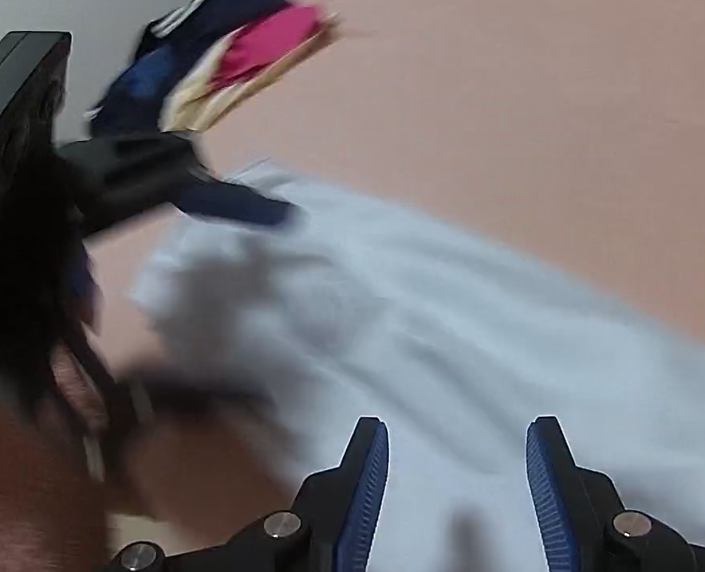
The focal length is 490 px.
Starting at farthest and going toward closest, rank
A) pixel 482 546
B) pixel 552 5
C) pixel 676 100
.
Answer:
pixel 552 5 → pixel 676 100 → pixel 482 546

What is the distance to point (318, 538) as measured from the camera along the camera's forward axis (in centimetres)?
8.6

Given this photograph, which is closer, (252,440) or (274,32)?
(252,440)

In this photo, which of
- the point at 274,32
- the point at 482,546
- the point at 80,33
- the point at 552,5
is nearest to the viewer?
the point at 482,546

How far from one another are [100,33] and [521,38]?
1.635m

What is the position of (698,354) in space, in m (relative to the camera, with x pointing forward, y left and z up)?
(0.148, -0.126, -0.025)

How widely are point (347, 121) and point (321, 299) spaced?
16.7 cm

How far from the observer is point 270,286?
0.276 metres

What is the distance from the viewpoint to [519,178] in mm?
242

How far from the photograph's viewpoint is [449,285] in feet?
0.717

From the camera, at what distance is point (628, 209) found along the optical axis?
200 millimetres

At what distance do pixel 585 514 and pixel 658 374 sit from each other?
10.4 centimetres

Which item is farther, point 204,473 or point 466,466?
point 204,473

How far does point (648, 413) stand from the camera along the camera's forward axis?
0.476 ft

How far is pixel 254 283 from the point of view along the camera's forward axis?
0.285 meters

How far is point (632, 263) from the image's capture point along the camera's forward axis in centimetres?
18.5

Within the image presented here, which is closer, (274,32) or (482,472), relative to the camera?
(482,472)

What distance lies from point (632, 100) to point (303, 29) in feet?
1.203

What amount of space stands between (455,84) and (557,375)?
230 millimetres

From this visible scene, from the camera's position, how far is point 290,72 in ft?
1.533

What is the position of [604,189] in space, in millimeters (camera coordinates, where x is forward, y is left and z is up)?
(212, -120, 48)

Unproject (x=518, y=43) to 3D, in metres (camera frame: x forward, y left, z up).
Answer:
(0.318, -0.114, 0.181)

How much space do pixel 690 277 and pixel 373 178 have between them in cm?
19.2
